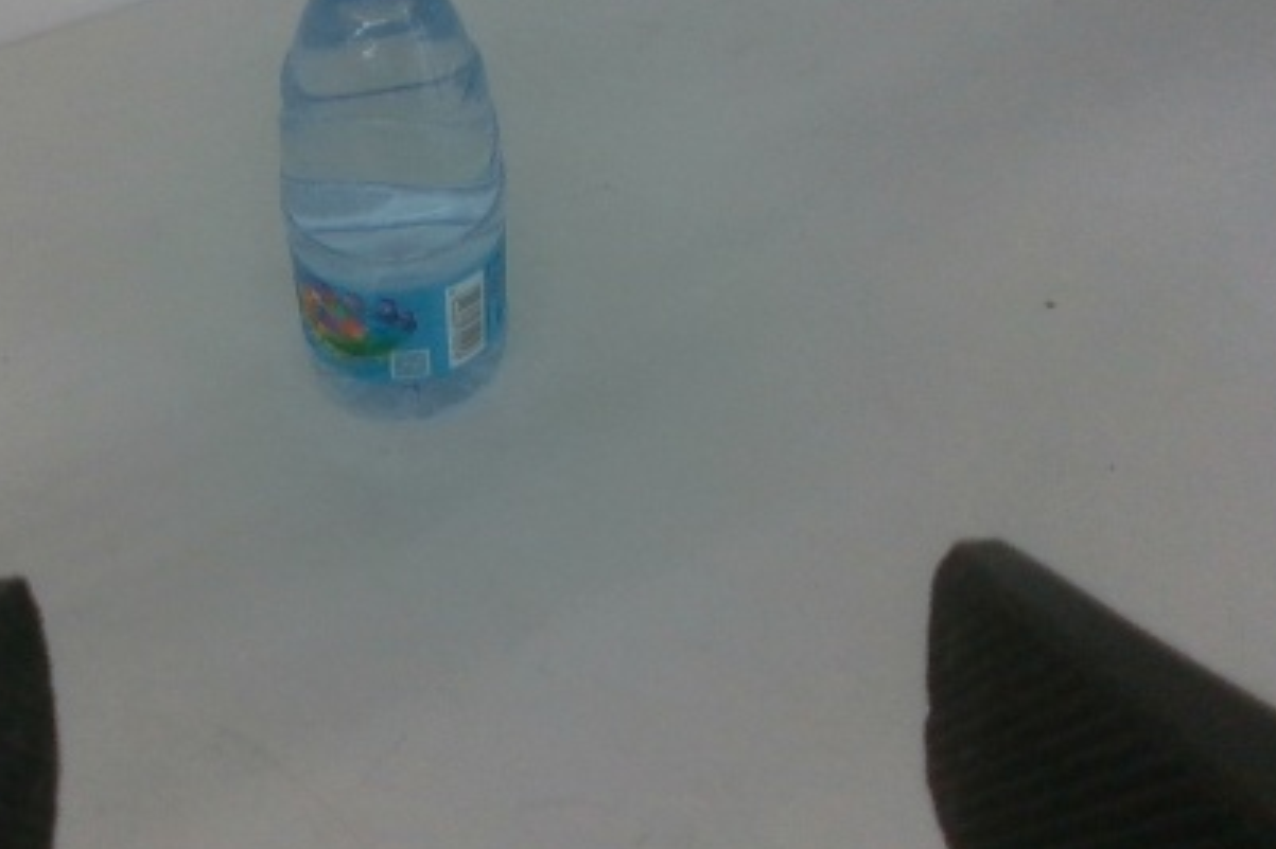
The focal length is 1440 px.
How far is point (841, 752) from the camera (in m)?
0.37
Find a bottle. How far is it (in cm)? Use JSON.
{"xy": [396, 154], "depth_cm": 38.6}
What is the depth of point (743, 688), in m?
0.38
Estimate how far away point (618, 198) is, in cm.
54.2
